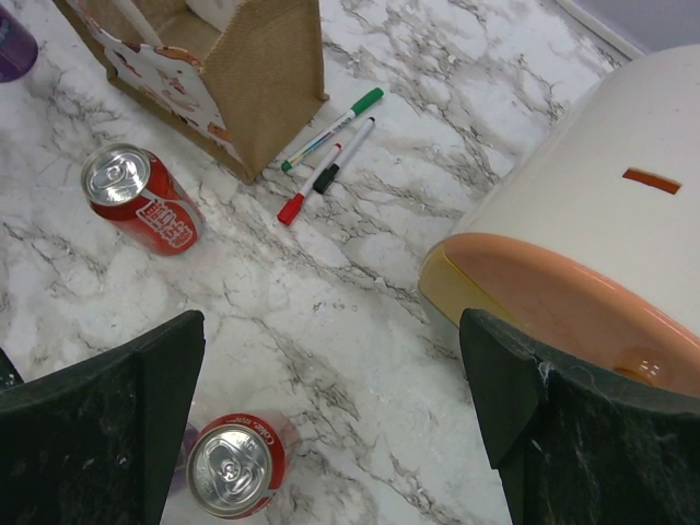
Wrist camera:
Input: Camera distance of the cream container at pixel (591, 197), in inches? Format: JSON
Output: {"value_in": 7.7}
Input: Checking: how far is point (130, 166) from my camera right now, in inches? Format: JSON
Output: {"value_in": 13.0}
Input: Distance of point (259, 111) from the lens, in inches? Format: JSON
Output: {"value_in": 15.6}
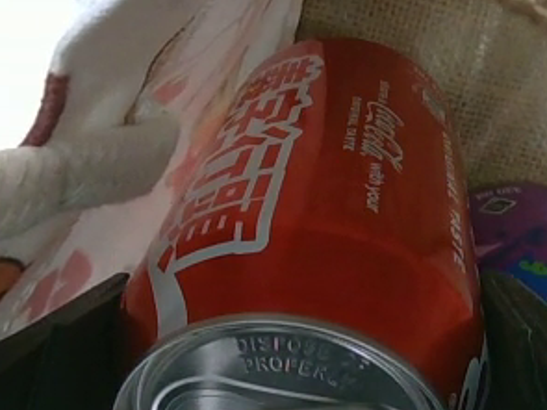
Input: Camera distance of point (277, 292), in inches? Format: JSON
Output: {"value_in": 4.0}
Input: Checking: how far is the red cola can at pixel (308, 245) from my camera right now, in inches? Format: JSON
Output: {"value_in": 4.2}
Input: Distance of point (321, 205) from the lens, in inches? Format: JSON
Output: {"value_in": 4.5}
